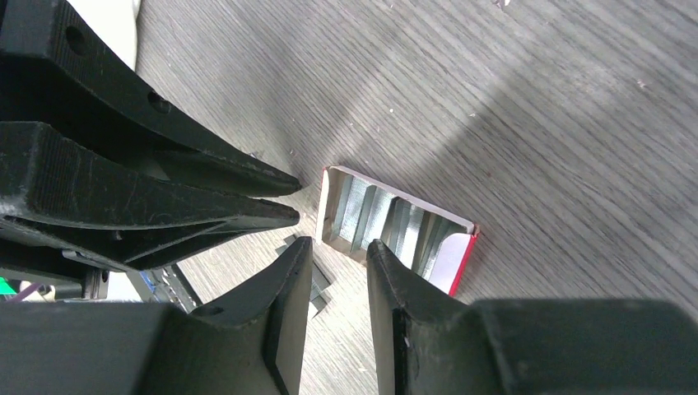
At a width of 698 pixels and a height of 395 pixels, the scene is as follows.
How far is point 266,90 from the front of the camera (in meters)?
0.183

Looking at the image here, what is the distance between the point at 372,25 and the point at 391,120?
1.45 inches

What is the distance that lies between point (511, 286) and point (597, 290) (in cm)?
2.7

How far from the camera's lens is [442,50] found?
4.86 inches

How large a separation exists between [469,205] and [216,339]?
0.111 m

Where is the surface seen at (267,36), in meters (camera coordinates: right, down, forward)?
(-0.037, -0.080, 0.171)

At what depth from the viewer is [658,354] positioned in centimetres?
3.1

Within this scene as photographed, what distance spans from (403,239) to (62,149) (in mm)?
121

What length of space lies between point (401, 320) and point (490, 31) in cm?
9.7

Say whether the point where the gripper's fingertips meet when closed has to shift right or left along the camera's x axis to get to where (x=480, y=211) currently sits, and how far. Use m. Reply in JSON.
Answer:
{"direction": "right", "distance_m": 0.054}

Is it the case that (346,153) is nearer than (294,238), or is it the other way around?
(346,153)

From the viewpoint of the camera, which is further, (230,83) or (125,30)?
(125,30)

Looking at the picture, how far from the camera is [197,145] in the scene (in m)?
0.139

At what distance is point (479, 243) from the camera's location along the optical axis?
0.449 feet

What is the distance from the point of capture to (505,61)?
0.113 metres

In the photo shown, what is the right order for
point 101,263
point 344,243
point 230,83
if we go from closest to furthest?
point 101,263
point 344,243
point 230,83

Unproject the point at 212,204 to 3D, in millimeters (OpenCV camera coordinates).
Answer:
(-51, 1, 138)

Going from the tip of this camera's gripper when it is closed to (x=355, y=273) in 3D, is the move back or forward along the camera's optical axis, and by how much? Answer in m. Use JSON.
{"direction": "forward", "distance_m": 0.034}

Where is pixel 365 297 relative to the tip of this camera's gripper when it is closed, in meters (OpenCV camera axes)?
(0.014, 0.031, 0.034)

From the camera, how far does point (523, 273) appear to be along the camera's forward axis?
0.425 feet

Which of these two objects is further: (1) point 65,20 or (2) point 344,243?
(2) point 344,243

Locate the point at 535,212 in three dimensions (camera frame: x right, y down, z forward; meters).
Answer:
(0.065, 0.004, 0.121)

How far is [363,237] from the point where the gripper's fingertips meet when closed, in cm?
2.3

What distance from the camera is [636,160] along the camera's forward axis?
10.0 centimetres

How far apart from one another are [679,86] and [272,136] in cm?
16.0

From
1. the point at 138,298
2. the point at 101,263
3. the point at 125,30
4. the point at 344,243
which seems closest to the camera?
the point at 101,263

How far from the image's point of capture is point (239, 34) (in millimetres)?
183
